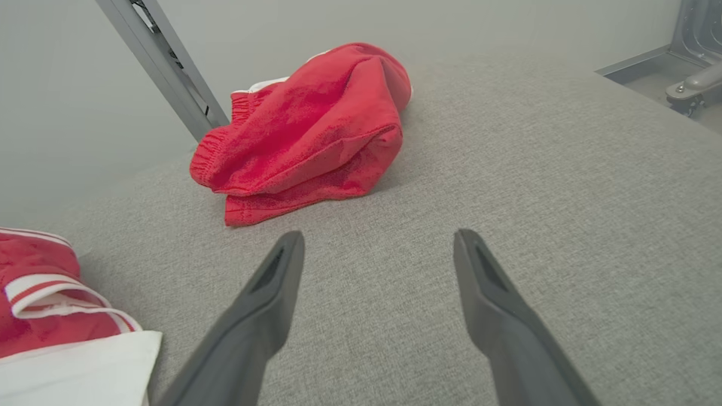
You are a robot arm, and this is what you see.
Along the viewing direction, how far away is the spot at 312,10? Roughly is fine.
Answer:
56 centimeters
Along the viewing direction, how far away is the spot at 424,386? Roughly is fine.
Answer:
15 centimeters
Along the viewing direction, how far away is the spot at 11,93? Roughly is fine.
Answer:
52 centimeters
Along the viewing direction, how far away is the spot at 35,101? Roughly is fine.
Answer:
54 centimeters
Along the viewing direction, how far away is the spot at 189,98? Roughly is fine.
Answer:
59 centimeters
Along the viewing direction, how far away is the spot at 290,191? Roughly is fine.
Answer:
24 centimeters
